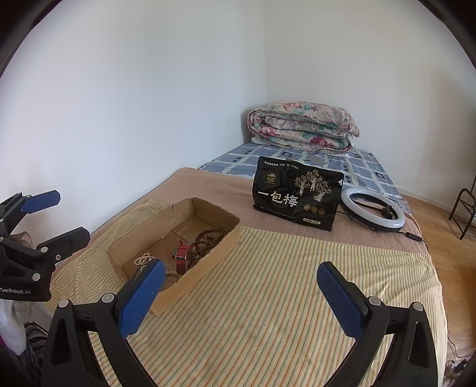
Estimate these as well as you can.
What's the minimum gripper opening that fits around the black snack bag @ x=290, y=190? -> The black snack bag @ x=290, y=190 is roughly 6.0 inches across.
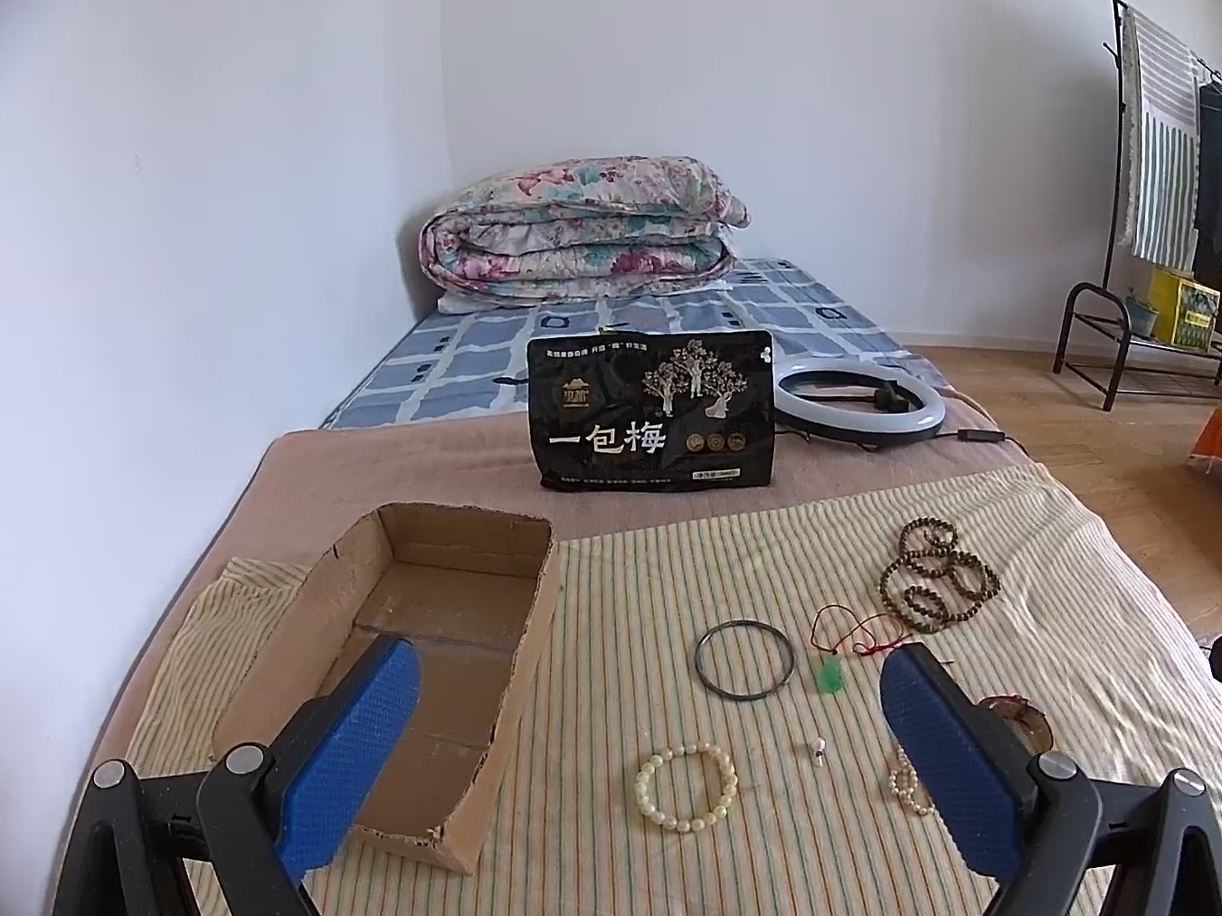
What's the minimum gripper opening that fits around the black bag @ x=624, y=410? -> The black bag @ x=624, y=410 is roughly 6.0 inches across.
